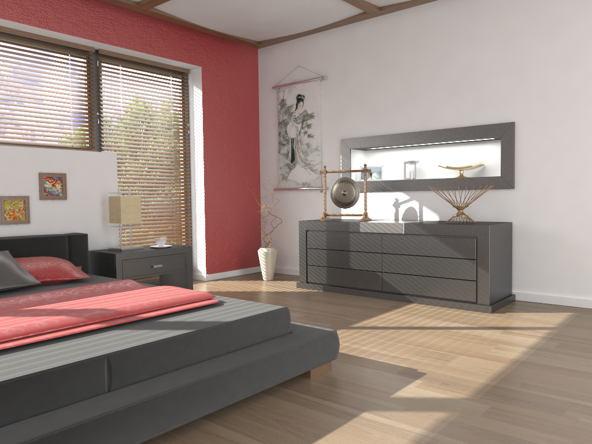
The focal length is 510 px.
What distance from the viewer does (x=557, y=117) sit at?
373cm

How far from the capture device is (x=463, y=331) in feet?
10.1

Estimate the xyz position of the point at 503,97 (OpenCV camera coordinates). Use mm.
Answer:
(1608, -960, 3967)

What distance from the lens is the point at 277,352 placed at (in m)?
2.10

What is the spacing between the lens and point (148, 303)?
2.26 metres

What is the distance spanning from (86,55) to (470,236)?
134 inches

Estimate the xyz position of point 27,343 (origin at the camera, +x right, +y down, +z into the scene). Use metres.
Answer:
(-0.92, 0.42, 1.76)

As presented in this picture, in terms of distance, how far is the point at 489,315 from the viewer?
346 centimetres

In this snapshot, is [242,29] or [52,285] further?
[242,29]

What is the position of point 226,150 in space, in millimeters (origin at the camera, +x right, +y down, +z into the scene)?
(-716, -734, 5268)

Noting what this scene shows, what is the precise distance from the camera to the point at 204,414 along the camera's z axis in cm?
180

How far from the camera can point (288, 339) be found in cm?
226

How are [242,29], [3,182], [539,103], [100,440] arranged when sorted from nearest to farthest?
[100,440], [3,182], [539,103], [242,29]

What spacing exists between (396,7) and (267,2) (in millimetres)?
1063

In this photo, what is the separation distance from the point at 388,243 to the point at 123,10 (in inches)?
116

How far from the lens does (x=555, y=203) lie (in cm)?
377

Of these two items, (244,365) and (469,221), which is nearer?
(244,365)

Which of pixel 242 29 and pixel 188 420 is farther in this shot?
pixel 242 29

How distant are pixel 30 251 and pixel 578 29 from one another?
413 cm

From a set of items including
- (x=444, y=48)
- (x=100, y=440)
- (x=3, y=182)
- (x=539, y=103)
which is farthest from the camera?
(x=444, y=48)

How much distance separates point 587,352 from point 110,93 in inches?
161

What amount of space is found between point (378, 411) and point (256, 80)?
4.36 meters

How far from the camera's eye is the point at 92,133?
4.36 meters
